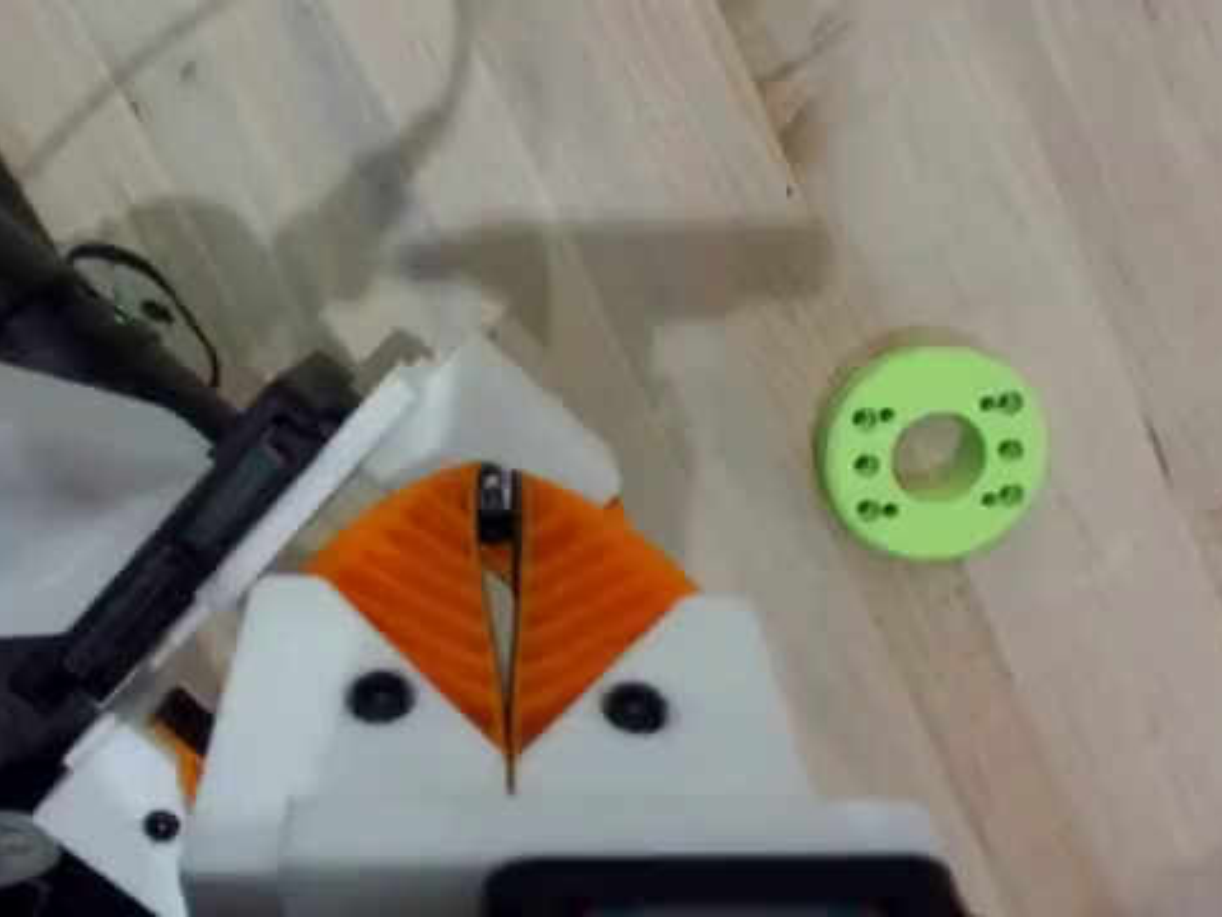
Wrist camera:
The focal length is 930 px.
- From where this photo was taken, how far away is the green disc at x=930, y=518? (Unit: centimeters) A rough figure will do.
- 38 centimeters
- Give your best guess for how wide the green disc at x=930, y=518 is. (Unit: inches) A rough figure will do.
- 4 inches
